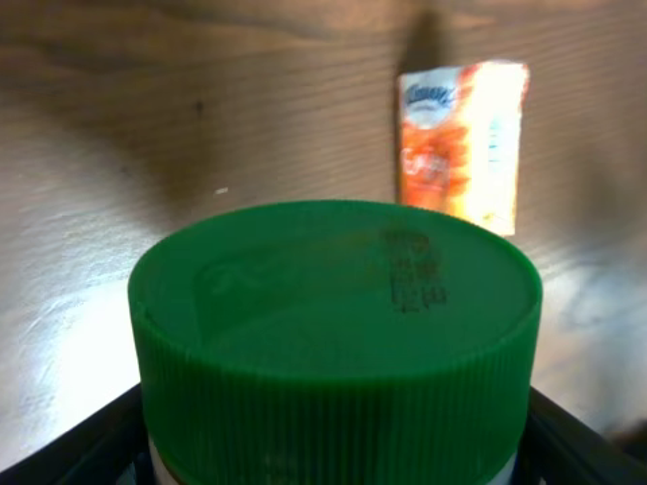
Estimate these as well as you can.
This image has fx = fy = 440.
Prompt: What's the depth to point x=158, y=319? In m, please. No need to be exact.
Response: It's roughly 0.06 m from the lens.

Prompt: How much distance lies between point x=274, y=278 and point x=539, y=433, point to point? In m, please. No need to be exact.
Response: Around 0.05 m.

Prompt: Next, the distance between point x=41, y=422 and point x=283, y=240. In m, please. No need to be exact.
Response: I get 0.16 m.

